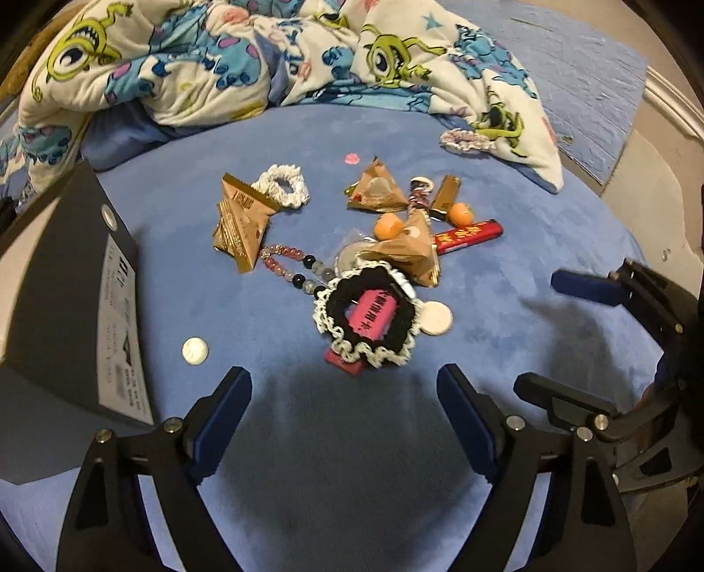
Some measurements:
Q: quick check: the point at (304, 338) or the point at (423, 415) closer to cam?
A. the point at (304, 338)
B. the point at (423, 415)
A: B
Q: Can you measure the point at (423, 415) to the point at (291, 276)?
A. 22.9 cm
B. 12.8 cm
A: B
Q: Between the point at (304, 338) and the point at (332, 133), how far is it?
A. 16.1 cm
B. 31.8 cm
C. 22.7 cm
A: B
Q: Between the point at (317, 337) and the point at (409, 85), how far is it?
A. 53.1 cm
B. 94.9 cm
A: A
